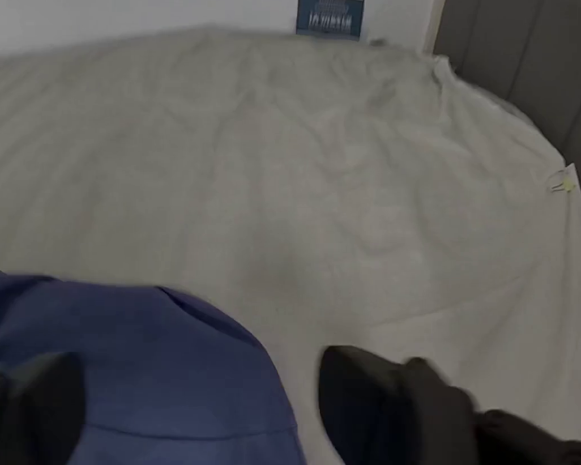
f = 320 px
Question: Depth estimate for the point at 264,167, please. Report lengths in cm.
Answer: approximately 29.6 centimeters

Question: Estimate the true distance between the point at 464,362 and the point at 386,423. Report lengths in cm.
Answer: approximately 16.5 centimeters

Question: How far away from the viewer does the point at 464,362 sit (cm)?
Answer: approximately 19.9 centimeters

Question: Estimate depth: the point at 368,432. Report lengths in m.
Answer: approximately 0.080 meters

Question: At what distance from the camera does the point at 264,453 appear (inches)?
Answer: approximately 5.7 inches

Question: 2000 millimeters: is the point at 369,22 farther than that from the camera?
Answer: no

